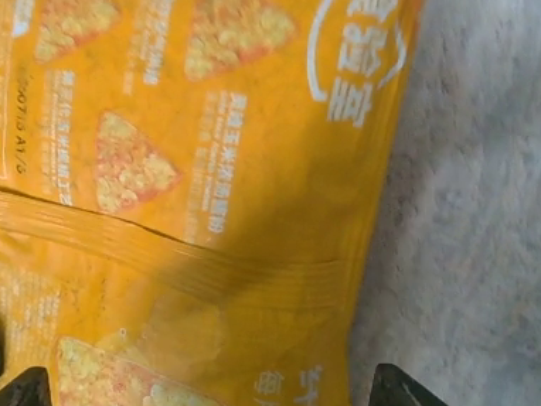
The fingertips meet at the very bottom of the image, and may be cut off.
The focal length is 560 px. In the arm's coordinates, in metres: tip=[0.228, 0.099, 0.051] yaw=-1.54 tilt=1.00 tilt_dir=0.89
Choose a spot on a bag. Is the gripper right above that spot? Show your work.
Bag: at (129, 160)
Where the gripper would land: (293, 379)
Offset right in the image: about -0.025 m
Offset up in the image: about 0.044 m
Image right, in the arm's axes = (cos(yaw), sin(yaw)) = (cos(-1.54), sin(-1.54)) = (0.031, -1.000)
Image up, in the arm's axes = (-sin(yaw), cos(yaw)) = (1.000, 0.031)
Move = offset right * image right + offset up * image up = -0.025 * (0.031, -1.000) + 0.044 * (1.000, 0.031) = (0.043, 0.026) m
New position = tip + move = (0.228, 0.099) + (0.043, 0.026) = (0.271, 0.125) m
Length of the move = sqrt(0.043^2 + 0.026^2) = 0.050 m
Lined up (within 0.02 m)? 0.050 >= 0.02, so no
